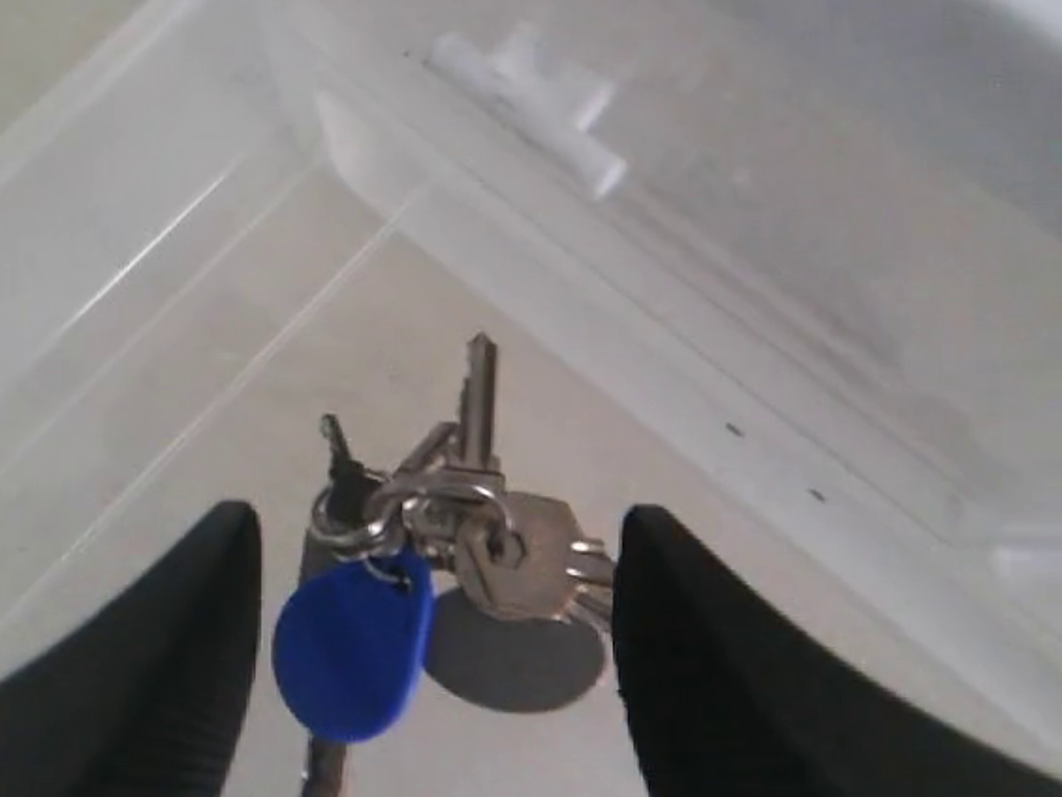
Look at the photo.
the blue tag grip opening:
2.9cm
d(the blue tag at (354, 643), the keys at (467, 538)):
2.9cm
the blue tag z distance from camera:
17.9cm
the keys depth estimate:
18.7cm
